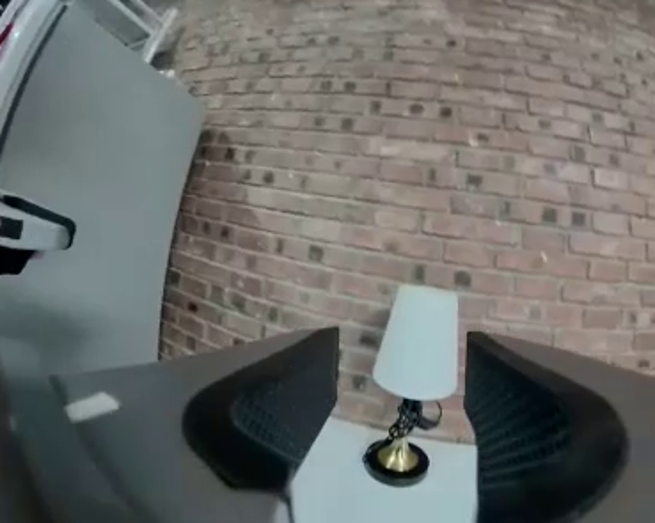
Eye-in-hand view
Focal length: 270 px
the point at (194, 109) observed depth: 69.7 cm
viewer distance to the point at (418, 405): 49.1 cm
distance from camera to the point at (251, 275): 75.8 cm
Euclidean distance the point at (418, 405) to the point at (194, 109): 91.5 cm
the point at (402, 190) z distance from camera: 60.7 cm
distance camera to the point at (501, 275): 52.9 cm
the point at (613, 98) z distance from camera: 37.3 cm
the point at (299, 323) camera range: 70.8 cm
